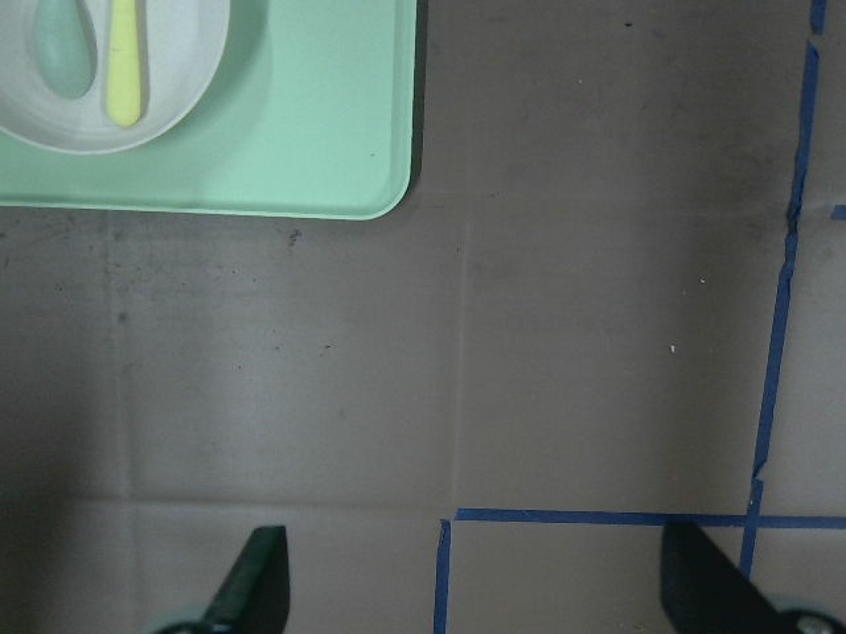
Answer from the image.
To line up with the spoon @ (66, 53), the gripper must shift left.
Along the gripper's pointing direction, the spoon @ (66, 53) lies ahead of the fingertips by 26.8 cm.
